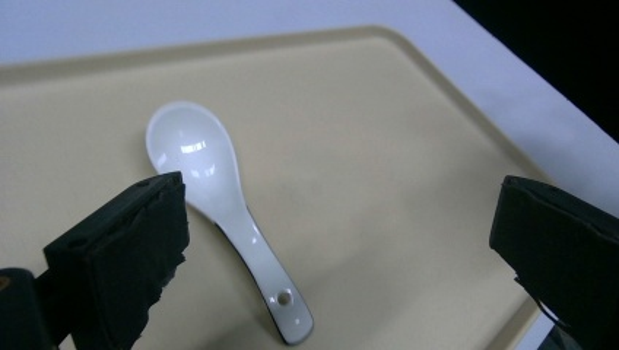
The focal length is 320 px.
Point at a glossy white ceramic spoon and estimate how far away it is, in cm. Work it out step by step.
Pixel: (227, 212)
Edge pixels: (159, 108), (304, 300)
Span in pixels = sqrt((304 - 159)**2 + (300 - 108)**2) = 241 px
Real span ~ 12.7 cm
Distance from the camera = focal length * real span / span in pixels = 320 * 12.7 / 241 = 16.9 cm
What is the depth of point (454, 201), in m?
0.232
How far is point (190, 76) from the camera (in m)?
0.222
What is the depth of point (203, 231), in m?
0.165
